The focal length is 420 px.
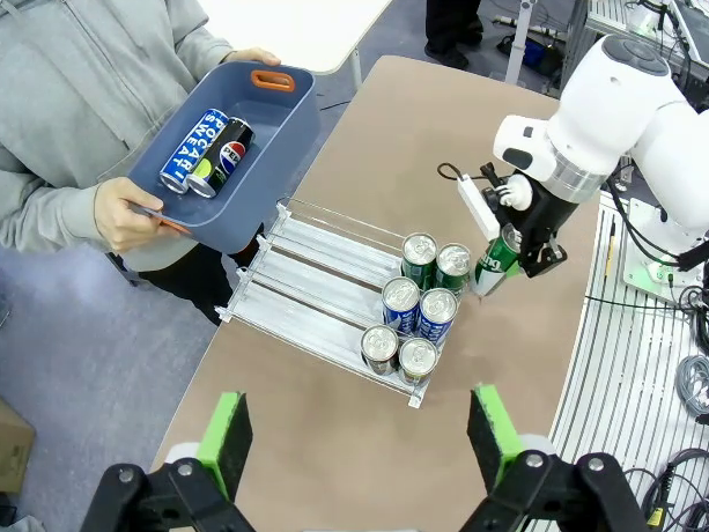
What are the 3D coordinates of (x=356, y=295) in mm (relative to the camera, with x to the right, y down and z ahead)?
(4, 51, 717)

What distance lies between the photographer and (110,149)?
1.758ft

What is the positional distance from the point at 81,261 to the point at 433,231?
195.5cm

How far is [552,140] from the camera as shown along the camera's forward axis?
1.229 feet

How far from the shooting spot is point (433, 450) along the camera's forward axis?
60.2 cm

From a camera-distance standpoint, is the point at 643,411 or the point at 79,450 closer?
the point at 643,411

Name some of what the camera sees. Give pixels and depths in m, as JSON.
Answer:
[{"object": "dispenser", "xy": [325, 276], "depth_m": 0.737}]

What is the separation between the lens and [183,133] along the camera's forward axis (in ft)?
1.899

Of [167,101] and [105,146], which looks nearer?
[105,146]

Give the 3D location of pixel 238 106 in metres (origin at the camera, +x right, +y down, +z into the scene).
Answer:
(-0.195, -0.268, 0.650)

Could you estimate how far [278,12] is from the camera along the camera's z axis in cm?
116.0

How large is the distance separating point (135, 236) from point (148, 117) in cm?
20.8

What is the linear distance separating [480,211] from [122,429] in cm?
172.6

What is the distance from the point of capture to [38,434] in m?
1.478

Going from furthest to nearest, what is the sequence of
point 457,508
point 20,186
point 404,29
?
point 404,29 > point 457,508 > point 20,186

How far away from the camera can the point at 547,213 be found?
0.430 metres

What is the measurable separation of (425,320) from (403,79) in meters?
0.664

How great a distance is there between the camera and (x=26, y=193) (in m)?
0.479
